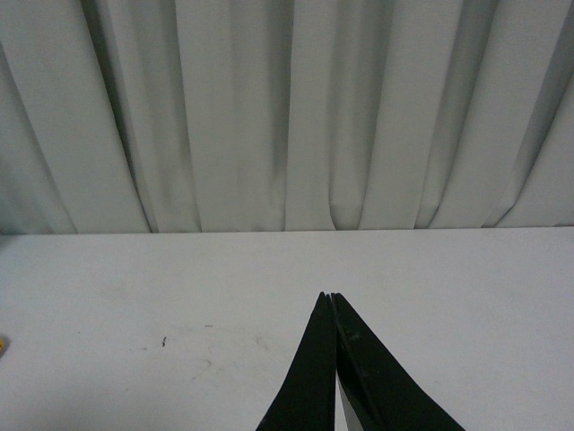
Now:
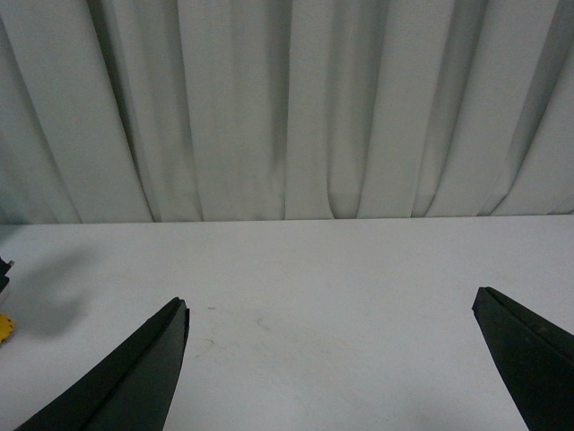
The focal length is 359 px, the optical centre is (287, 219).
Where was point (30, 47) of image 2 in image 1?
[23, 54]
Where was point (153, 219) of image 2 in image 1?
[150, 230]
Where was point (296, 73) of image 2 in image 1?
[297, 82]
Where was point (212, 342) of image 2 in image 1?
[209, 362]
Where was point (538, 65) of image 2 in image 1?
[546, 74]
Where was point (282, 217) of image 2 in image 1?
[283, 228]
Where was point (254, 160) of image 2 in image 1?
[253, 170]
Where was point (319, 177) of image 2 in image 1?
[321, 188]
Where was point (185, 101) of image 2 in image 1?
[183, 110]
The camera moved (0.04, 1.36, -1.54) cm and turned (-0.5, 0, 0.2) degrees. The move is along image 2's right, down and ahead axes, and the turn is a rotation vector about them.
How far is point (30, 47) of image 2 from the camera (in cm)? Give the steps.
Same point in image 1: (23, 54)
Lens distortion: small
Without the rotation = (23, 54) rotated by (0.5, 0, -0.2) degrees = (21, 51)
Shift in x = 21 - 30 = -9 px, too small to triangulate
Depth by eye ≈ 46.0 cm
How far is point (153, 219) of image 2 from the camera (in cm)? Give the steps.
Same point in image 1: (150, 230)
Lens distortion: small
Without the rotation = (150, 230) rotated by (0.5, 0, -0.2) degrees = (150, 227)
Shift in y = 227 - 219 = 8 px, too small to triangulate
Depth by eye ≈ 65.0 cm
